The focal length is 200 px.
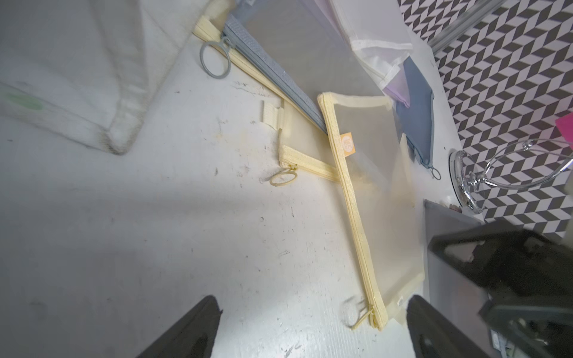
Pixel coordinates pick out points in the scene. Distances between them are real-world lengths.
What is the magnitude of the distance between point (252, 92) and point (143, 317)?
17.6 centimetres

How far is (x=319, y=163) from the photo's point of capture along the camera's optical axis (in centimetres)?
21.2

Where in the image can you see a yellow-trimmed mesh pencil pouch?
[372,174]

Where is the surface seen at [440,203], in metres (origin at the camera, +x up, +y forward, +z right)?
(-0.031, 0.383, 0.273)

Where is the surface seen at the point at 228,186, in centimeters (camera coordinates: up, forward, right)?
(-0.1, 15.5, -5.3)

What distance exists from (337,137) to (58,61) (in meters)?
0.190

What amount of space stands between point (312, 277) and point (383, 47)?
0.968 feet

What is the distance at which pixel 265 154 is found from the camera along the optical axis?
18.2 cm

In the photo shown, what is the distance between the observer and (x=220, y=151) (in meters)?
0.159

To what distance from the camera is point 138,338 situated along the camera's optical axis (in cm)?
10.6

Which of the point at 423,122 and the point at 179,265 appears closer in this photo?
the point at 179,265

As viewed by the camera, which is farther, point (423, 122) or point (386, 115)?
point (423, 122)

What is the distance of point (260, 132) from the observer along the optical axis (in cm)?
18.4

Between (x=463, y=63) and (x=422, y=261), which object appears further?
(x=463, y=63)

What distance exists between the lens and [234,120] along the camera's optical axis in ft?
0.563

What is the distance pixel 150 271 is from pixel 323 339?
0.468 ft

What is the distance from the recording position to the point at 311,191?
0.667ft

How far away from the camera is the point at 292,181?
192mm
